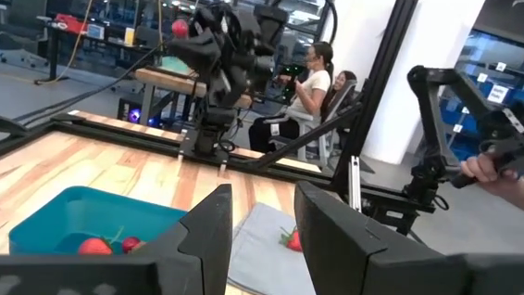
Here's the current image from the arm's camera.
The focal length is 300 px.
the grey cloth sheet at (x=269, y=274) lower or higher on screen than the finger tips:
lower
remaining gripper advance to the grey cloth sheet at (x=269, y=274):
23.7 centimetres
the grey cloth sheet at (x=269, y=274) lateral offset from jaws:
right by 3.9 centimetres
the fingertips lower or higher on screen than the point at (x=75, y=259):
higher
